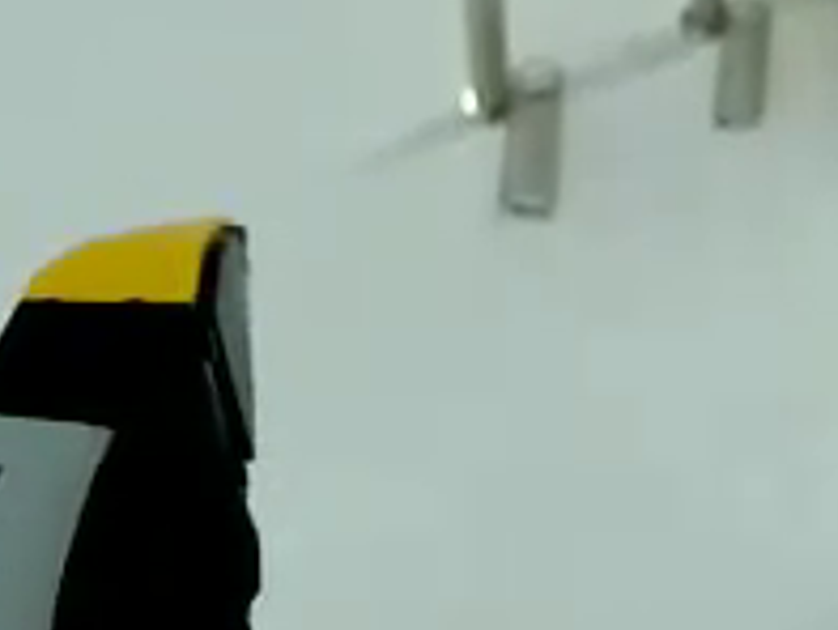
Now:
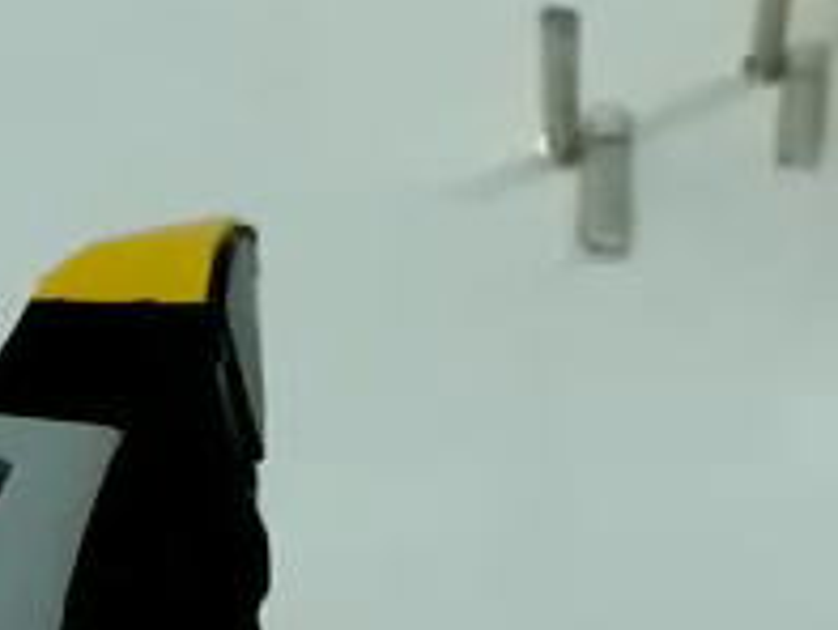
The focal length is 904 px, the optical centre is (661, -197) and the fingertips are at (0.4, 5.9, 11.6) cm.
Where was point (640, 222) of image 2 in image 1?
[570, 181]
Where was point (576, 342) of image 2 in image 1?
[515, 308]
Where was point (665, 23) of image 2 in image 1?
out of view
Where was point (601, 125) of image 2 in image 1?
[531, 81]
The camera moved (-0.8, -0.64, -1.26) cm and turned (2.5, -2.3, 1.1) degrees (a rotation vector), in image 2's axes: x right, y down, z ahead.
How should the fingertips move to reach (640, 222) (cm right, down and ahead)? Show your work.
Same point in image 1: (570, 181)
Lens distortion: too large to triangulate
Depth by eye ≈ 25.6 cm
Right of the camera ≈ -0.7 cm
Down from the camera ≈ 12.8 cm
From the fingertips = (right, down, depth) - fingertips = (-0.7, 12.8, 25.6) - (0.4, 5.9, 11.6) = (-1.1, 6.9, 14.0) cm
Between the fingers? no
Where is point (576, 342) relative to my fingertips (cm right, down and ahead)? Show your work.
Same point in image 1: (515, 308)
Lens distortion: too large to triangulate
Depth by eye ≈ 21.4 cm
Right of the camera ≈ -2.3 cm
Down from the camera ≈ 14.7 cm
From the fingertips = (right, down, depth) - fingertips = (-2.3, 14.7, 21.4) - (0.4, 5.9, 11.6) = (-2.7, 8.8, 9.8) cm
Between the fingers? no
